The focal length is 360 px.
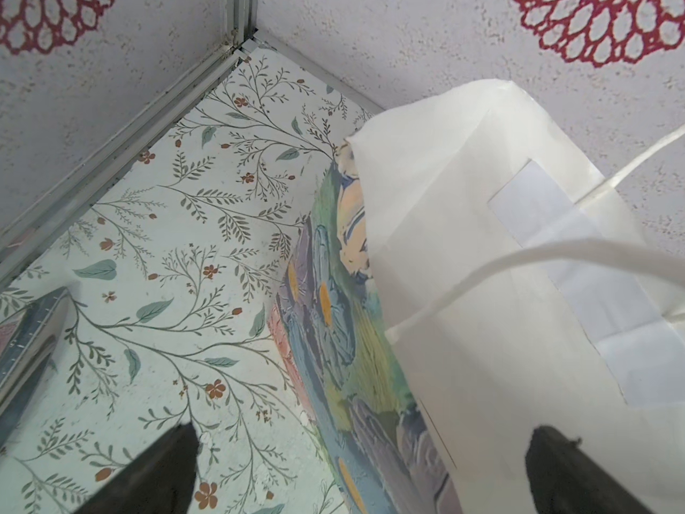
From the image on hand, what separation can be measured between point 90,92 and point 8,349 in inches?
9.62

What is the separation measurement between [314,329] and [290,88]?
1.250 feet

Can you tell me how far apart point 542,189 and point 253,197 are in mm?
300

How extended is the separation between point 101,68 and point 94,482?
359mm

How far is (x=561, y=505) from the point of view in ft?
0.27

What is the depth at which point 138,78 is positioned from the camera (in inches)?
17.12

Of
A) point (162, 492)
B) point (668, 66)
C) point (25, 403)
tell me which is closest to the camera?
point (162, 492)

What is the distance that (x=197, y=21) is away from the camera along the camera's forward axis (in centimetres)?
47.3

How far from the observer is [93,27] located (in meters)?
0.35

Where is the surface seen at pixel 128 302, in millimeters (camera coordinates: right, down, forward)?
(-193, 38, 343)

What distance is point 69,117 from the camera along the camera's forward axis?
0.38 m

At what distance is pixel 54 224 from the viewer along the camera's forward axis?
359 mm

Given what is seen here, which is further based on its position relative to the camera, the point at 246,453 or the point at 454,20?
the point at 454,20

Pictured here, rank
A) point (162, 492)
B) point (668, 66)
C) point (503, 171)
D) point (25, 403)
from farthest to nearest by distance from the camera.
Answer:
point (668, 66)
point (25, 403)
point (503, 171)
point (162, 492)

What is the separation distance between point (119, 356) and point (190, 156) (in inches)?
8.11

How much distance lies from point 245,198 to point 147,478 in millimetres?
350

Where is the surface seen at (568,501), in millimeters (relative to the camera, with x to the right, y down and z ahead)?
(50, 51, 78)

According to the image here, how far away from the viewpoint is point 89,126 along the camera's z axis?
40.9 cm

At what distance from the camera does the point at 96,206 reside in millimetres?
369

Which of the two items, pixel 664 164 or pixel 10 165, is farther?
pixel 664 164

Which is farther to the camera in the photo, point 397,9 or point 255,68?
point 255,68

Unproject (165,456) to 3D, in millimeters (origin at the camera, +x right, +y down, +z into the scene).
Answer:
(-41, 44, 89)

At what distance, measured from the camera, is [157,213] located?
380mm
